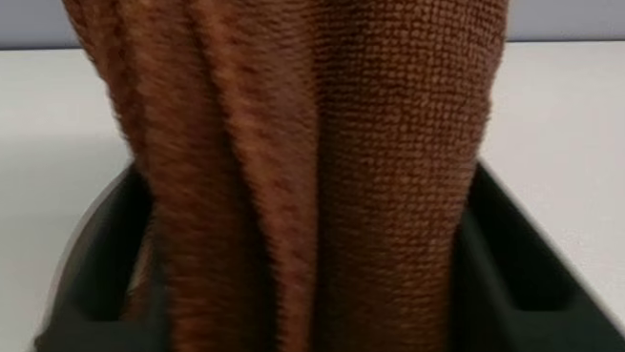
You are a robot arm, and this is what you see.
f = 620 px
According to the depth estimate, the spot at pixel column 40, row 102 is 26 centimetres from the camera.
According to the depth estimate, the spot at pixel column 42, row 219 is 24 centimetres from the camera.
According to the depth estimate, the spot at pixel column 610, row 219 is 28 centimetres from the camera.
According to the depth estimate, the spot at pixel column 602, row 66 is 31 centimetres from the camera.
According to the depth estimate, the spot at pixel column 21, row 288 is 22 centimetres from the camera.
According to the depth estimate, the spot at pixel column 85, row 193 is 25 centimetres from the camera.
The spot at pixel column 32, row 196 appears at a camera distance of 24 centimetres.
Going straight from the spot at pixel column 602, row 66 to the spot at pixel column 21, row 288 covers 28 centimetres.
